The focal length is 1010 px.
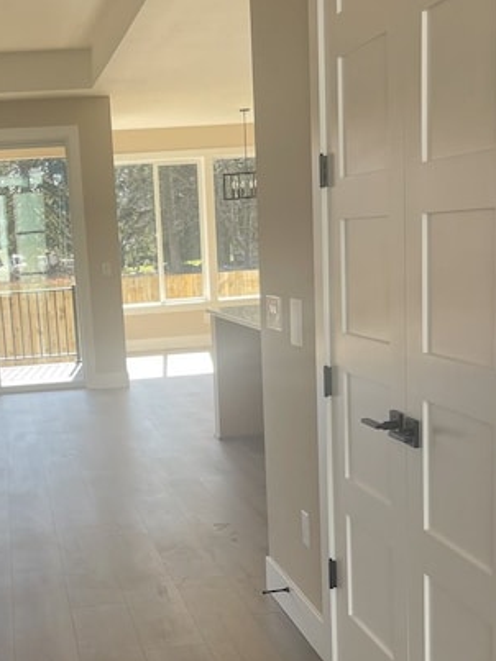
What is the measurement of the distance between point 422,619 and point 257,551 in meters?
2.03

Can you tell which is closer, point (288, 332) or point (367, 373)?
point (367, 373)

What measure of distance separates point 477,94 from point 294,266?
1.32 metres

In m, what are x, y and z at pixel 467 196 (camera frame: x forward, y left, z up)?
(2.11, -0.43, 0.26)

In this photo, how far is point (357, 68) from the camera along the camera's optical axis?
2.71 m

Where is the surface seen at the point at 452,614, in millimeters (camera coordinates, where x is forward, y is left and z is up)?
(2247, -455, -632)

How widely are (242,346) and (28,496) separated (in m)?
1.98

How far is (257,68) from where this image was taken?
3.60 meters

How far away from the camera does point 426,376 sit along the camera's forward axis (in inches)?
91.9

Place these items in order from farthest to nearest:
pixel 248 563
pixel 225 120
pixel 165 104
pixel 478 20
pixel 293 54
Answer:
pixel 225 120
pixel 165 104
pixel 248 563
pixel 293 54
pixel 478 20

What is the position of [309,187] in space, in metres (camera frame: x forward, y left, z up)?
(3.12, -0.18, 0.42)

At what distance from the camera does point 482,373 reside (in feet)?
6.75

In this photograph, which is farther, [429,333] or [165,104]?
[165,104]

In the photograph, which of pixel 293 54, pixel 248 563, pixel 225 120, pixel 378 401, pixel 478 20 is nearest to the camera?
pixel 478 20

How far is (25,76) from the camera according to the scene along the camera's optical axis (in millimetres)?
8760

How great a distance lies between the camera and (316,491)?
3.23m

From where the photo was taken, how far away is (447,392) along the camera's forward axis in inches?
87.5

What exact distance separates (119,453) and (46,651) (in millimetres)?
3215

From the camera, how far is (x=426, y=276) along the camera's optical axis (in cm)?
232

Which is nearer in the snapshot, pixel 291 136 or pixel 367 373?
pixel 367 373

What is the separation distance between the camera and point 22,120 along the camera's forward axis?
9.23 meters

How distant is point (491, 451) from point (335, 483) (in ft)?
3.37

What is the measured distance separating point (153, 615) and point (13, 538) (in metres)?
1.30
